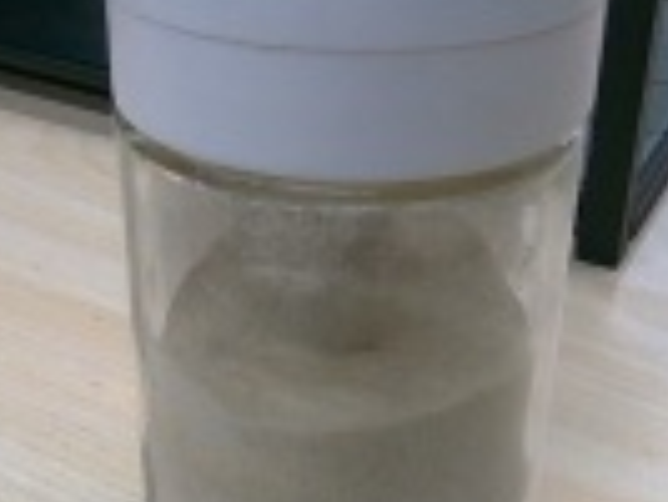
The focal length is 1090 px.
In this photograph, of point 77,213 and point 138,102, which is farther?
point 77,213

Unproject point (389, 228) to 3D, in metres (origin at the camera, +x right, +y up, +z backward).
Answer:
(0.006, 0.003, -0.115)

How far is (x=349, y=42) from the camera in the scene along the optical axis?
0.339 ft

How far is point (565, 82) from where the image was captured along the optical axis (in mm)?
117

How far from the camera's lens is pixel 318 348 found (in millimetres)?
124

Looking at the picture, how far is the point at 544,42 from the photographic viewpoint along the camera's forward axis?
0.111 metres

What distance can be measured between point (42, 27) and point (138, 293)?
254 mm

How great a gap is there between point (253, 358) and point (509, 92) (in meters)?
0.042

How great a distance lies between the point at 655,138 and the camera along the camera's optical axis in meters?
0.304

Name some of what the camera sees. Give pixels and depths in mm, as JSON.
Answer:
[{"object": "seasoning shaker", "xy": [359, 143], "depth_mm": 109}]

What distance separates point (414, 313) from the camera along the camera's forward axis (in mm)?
122

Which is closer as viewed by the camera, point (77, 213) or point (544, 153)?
point (544, 153)

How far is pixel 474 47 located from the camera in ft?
0.347

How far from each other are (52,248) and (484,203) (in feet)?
0.548

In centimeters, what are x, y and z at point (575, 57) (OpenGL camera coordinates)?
(2.6, 2.1, -11.7)

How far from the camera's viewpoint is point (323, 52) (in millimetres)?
104

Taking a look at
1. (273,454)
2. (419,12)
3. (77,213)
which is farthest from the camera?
(77,213)

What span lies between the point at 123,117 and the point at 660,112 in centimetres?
23.2
